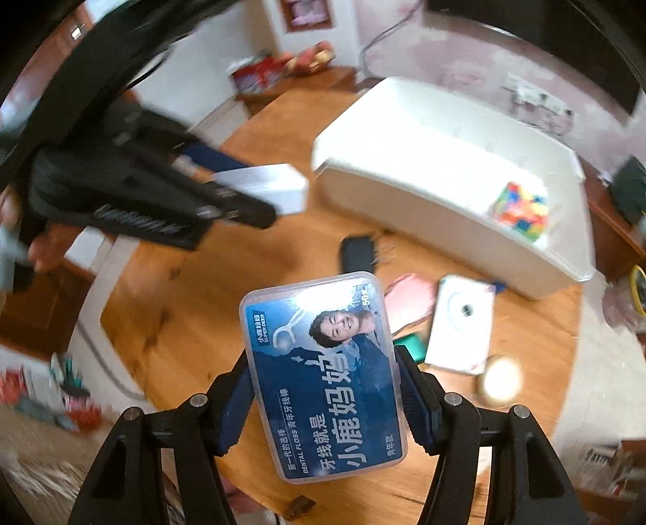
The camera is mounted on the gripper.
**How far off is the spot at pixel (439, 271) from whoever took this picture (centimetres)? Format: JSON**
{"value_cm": 24.5}

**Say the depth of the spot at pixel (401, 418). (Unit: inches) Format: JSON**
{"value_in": 3.5}

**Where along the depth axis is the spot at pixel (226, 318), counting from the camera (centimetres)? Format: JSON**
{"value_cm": 26.2}

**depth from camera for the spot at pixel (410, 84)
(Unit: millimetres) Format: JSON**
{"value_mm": 266}

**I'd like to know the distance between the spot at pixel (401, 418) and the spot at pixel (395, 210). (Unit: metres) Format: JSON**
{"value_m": 0.188}

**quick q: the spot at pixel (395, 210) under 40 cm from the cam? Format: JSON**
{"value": true}

